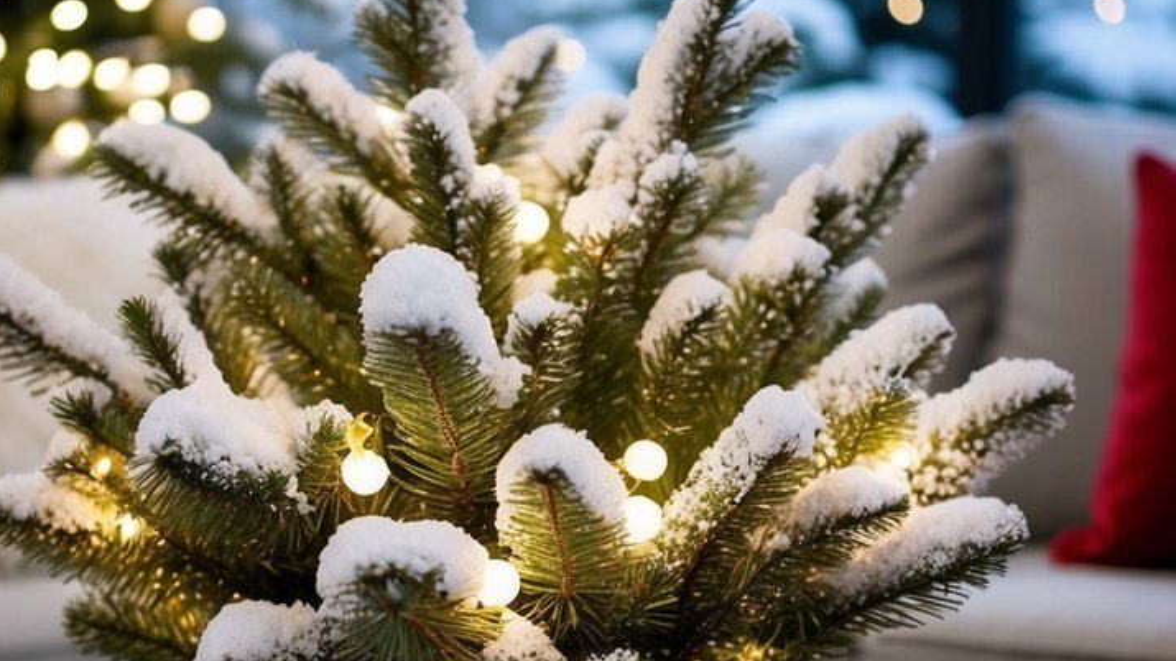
the sofa cushion at (1071, 278) distance from lens = 2.97 meters.
